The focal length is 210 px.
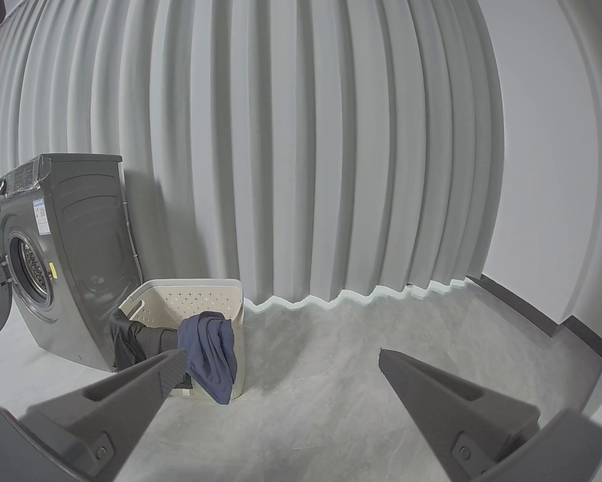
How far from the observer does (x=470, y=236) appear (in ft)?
3.829

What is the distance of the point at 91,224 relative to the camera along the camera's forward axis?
1.687 ft

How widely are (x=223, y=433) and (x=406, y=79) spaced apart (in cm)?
163.8

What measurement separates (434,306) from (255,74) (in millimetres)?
1562

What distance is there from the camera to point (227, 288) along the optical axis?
0.687 meters

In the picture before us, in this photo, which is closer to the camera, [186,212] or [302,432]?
[302,432]

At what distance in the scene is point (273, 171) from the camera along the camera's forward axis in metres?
0.958

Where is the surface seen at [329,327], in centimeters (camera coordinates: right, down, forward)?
(14.7, 42.3, 97.6)

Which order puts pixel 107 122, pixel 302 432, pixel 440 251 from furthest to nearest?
1. pixel 440 251
2. pixel 107 122
3. pixel 302 432

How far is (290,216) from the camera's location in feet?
3.249

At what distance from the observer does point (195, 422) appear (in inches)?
18.09

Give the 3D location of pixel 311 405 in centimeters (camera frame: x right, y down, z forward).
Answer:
(4.8, 54.7, 57.5)

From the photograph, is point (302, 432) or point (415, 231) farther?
point (415, 231)

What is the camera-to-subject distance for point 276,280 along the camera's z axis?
112.3cm

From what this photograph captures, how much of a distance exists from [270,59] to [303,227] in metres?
0.841

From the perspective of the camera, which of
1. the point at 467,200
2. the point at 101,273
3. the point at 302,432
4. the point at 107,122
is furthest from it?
the point at 467,200

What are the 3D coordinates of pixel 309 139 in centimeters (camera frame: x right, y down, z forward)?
(4.7, -46.6, 90.3)

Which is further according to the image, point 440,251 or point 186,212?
point 440,251

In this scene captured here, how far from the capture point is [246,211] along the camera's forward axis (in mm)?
957

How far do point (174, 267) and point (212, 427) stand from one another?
2.531 ft

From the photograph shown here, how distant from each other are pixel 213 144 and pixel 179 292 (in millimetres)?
639

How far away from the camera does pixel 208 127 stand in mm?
792

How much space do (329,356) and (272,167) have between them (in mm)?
884
